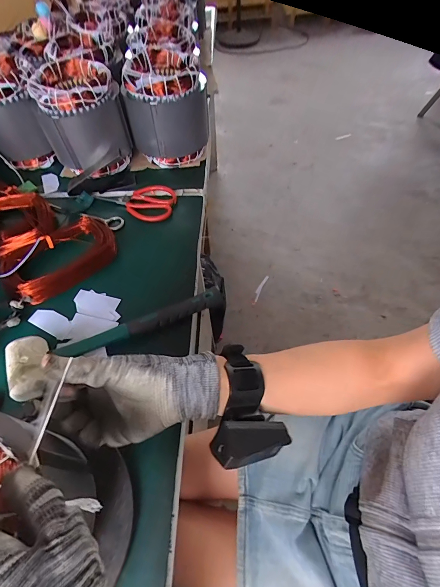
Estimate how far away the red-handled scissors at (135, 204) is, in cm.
58.4
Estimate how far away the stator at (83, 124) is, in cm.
58.4
